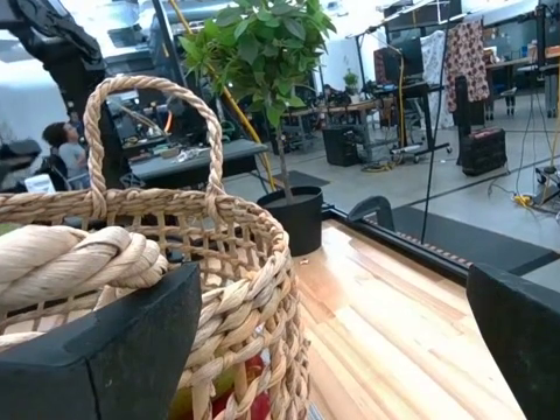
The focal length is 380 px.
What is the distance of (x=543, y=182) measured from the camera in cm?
320.9

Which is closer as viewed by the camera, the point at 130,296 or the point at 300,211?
the point at 130,296

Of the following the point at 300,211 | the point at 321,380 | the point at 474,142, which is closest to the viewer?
the point at 321,380

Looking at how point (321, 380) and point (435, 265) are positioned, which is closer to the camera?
point (321, 380)

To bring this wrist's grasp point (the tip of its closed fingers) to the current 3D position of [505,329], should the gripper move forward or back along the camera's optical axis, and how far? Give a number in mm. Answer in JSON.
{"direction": "back", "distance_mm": 21}

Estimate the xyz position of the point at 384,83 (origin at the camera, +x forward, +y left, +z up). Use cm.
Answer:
(520.0, -146.1, 176.2)

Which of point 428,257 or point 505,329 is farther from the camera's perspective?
point 428,257

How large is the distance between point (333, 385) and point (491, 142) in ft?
15.549

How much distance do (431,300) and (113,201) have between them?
1.141 feet

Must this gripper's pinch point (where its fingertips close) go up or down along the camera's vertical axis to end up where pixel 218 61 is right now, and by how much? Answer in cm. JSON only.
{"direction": "up", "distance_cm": 27.1}

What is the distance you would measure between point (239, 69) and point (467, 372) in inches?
21.17

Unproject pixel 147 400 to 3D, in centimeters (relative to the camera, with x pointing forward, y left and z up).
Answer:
(7.8, 2.7, -3.9)

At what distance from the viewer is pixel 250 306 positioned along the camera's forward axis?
17.7 cm

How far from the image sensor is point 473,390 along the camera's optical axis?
293 millimetres

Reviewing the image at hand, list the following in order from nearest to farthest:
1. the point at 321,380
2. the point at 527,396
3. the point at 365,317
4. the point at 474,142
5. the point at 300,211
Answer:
the point at 527,396 < the point at 321,380 < the point at 365,317 < the point at 300,211 < the point at 474,142

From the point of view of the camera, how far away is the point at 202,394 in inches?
6.27

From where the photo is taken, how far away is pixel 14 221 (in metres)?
0.293

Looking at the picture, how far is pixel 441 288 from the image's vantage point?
1.469ft

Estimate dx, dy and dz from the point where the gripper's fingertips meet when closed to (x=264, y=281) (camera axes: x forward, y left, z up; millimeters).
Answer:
(78, 25, -16)

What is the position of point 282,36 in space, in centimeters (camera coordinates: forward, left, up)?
(55.1, -0.5, 25.1)

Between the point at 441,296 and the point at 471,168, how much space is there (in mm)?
4441

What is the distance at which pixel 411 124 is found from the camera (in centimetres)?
553.7

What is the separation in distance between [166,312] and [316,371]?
12.23 inches

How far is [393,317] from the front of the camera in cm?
41.6

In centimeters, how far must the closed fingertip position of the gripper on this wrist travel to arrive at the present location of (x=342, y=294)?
39.9

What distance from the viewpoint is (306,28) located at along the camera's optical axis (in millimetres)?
554

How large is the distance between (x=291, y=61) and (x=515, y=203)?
331.7 cm
